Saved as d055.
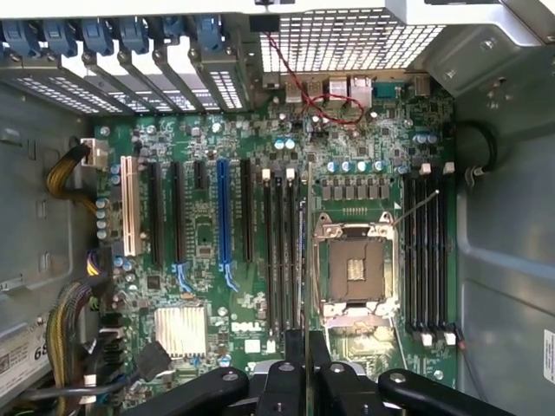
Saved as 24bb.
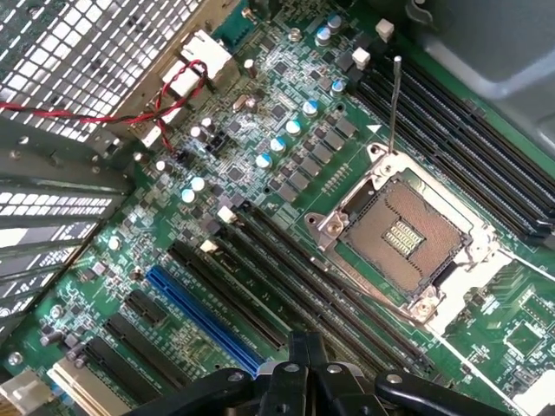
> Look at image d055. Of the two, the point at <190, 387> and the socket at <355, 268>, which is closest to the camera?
the point at <190, 387>
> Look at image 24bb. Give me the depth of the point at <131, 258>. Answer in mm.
216 mm
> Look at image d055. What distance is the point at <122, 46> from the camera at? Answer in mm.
192 mm
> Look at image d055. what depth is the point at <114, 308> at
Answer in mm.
308 mm
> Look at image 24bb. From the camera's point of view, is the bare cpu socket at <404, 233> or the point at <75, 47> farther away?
the bare cpu socket at <404, 233>
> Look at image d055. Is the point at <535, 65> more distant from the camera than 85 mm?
yes
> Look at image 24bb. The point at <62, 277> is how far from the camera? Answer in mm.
218 mm
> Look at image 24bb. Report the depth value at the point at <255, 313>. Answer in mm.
204 mm
